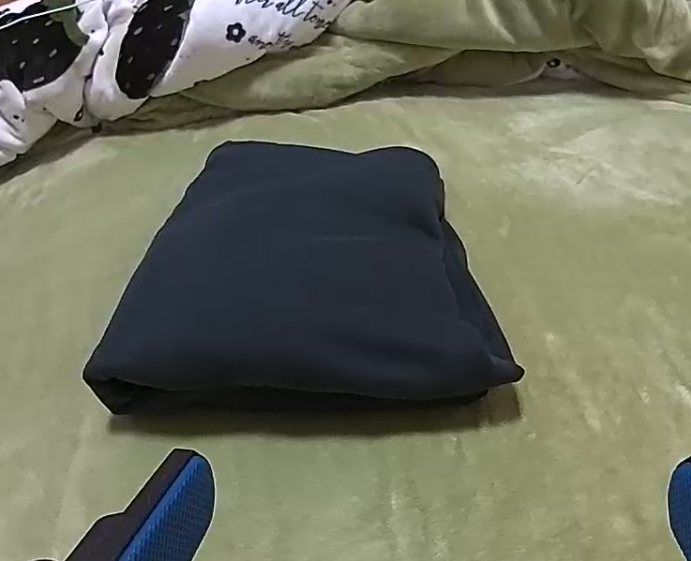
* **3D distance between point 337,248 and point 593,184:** 29cm
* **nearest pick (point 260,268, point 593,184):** point 260,268
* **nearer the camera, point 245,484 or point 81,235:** point 245,484
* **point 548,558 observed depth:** 26cm
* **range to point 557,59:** 76cm
